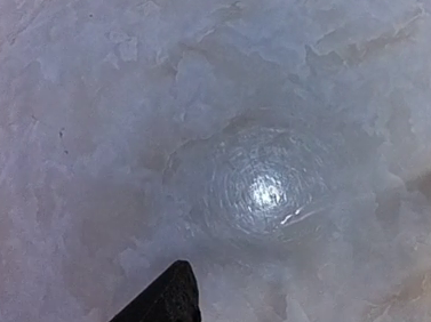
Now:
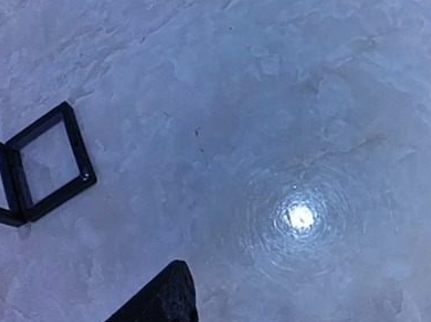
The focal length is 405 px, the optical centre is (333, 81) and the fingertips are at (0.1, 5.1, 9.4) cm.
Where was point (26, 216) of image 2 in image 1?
out of view
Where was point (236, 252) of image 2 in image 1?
[106, 261]
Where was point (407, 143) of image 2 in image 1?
[278, 121]
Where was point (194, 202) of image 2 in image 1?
[64, 209]
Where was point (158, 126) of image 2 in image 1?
[27, 131]
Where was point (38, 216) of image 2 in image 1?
out of view
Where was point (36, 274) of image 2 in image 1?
out of view
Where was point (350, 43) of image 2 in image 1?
[212, 14]
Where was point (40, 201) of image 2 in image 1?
out of view
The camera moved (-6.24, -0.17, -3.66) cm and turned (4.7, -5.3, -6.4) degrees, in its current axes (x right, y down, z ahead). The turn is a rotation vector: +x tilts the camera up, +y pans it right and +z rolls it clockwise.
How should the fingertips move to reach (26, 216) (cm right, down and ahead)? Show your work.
Same point in image 1: out of view, so can't triangulate
Estimated depth ~ 22.3 cm
Right of the camera ~ -22.3 cm
Down from the camera ~ 9.8 cm
From the fingertips = (right, down, depth) - fingertips = (-22.3, 9.8, 22.3) - (0.1, 5.1, 9.4) = (-22.4, 4.7, 12.9) cm
Would the fingertips close on that exact spot? no
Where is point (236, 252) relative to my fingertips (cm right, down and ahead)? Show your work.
Same point in image 1: (106, 261)
Lens distortion: too large to triangulate
Estimated depth ~ 22.8 cm
Right of the camera ~ -6.0 cm
Down from the camera ~ 10.5 cm
From the fingertips = (right, down, depth) - fingertips = (-6.0, 10.5, 22.8) - (0.1, 5.1, 9.4) = (-6.1, 5.4, 13.4) cm
Would the fingertips close on that exact spot? no
